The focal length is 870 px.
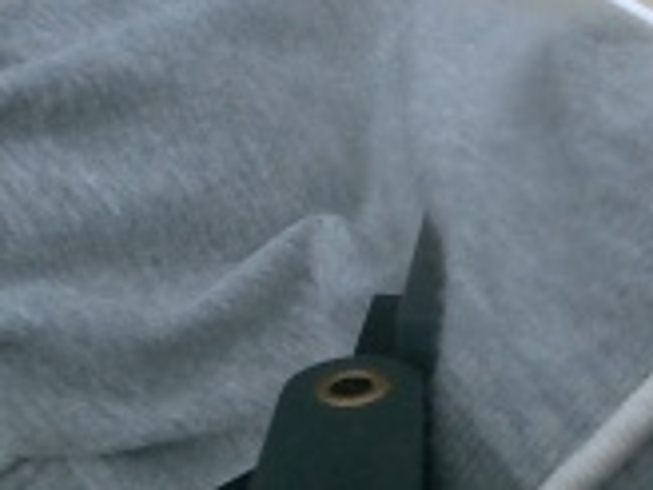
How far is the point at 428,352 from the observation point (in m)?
0.080

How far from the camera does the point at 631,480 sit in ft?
0.215

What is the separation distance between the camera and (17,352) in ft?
0.405

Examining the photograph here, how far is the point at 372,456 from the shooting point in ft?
0.206

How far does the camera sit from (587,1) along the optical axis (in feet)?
0.580

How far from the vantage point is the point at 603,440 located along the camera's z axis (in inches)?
2.61

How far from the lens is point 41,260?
0.136 metres

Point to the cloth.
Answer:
(280,205)

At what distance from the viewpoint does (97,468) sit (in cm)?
11.7
